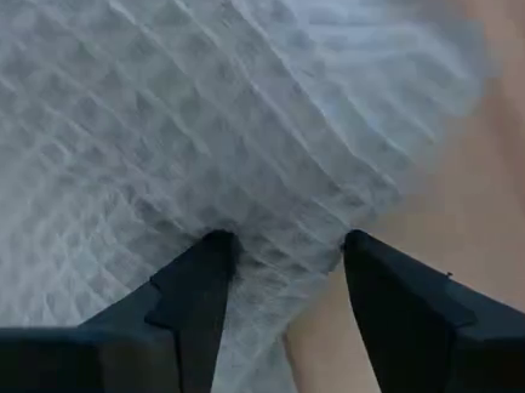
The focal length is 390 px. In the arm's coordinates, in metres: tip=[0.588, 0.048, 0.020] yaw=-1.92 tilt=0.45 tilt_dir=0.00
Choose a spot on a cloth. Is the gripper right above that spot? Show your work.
Cloth: at (120, 106)
Where the gripper would land: (290, 251)
Gap right in the image ≈ -0.044 m
Gap up in the image ≈ 0.039 m
Image right, in the arm's axes = (cos(yaw), sin(yaw)) = (cos(-1.92), sin(-1.92)) = (-0.342, -0.940)
Image up, in the arm's axes = (-sin(yaw), cos(yaw)) = (0.940, -0.342)
Move = gap right · image right + gap up · image up = -0.044 · (-0.342, -0.940) + 0.039 · (0.940, -0.342) = (0.052, 0.028) m
Goal = tip + move = (0.588, 0.048) + (0.052, 0.028) = (0.640, 0.076) m
Distance to move = √(0.052² + 0.028²) = 0.059 m
Lined up (within 0.02 m)? 0.059 ≥ 0.02, so no
